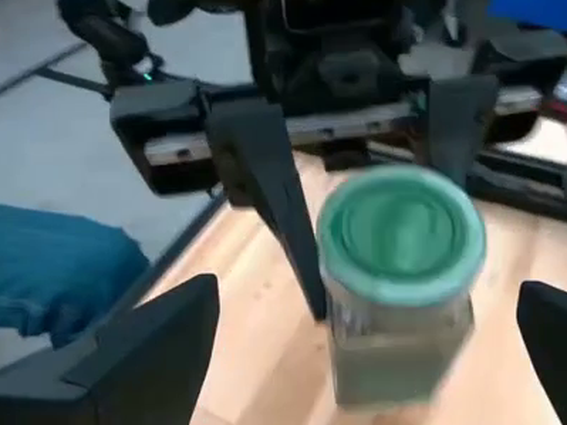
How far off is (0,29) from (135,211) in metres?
1.913

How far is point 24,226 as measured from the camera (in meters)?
0.624

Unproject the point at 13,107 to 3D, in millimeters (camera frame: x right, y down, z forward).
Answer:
(-1185, -464, 2154)

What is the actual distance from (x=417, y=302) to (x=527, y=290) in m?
0.025

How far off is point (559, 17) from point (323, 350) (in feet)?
5.602

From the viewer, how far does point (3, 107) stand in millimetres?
2159

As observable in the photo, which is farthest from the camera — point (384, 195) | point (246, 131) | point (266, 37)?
point (266, 37)

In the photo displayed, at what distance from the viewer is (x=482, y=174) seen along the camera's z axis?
474mm

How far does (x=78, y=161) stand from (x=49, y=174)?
111mm

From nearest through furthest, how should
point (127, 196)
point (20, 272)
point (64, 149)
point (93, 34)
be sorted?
point (20, 272)
point (93, 34)
point (127, 196)
point (64, 149)

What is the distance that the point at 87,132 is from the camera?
1.962 m

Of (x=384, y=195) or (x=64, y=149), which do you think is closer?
(x=384, y=195)

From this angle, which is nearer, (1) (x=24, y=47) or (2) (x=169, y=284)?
(2) (x=169, y=284)

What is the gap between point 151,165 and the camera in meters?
0.196

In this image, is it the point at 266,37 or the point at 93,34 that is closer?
the point at 266,37

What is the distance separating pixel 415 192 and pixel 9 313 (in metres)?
0.563

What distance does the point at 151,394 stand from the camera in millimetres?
76

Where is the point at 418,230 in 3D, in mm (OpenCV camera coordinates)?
(34, 5, 113)

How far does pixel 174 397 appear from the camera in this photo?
8.5 centimetres

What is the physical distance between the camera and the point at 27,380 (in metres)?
0.063

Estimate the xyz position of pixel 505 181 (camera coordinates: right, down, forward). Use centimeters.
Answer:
(23.6, -3.3, 46.9)

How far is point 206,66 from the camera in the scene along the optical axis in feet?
7.917

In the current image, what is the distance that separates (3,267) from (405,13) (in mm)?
561
